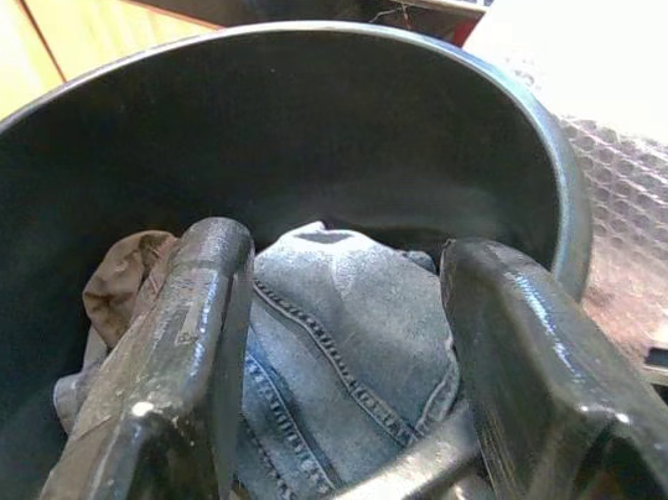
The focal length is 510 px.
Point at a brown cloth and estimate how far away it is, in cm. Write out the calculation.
Location: (119, 292)
Edges: (96, 329), (159, 231)
Size in pixels = √((159 − 96)² + (329 − 231)²) = 117 px
True size ≈ 7.7 cm
Depth = focal length × true size ÷ size in pixels = 510 × 7.7 ÷ 117 = 33.6 cm
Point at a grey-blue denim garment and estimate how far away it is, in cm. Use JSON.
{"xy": [351, 376], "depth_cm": 32.6}
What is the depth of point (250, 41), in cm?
32.8
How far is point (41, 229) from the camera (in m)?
0.343
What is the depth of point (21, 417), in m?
0.295
